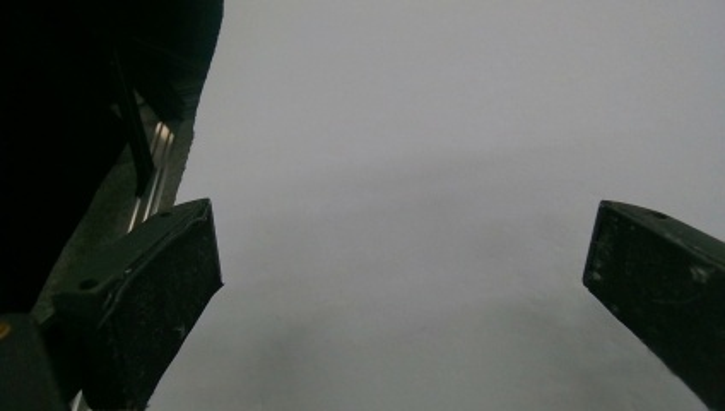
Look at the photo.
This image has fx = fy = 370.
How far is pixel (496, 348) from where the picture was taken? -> About 5in.
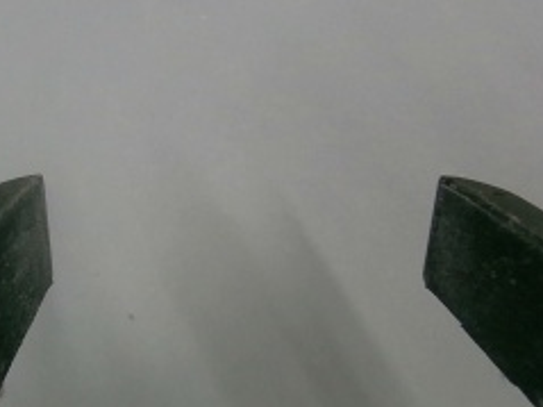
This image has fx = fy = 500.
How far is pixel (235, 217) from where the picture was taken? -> About 6in.
